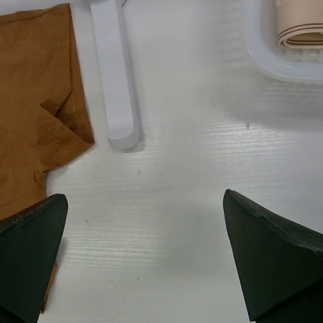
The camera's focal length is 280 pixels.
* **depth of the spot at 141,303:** 29.8 cm
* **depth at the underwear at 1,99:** 32.2 cm
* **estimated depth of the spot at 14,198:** 30.9 cm
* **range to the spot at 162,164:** 29.8 cm
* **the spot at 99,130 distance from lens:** 30.8 cm
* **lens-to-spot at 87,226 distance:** 30.8 cm
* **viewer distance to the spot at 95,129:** 30.8 cm
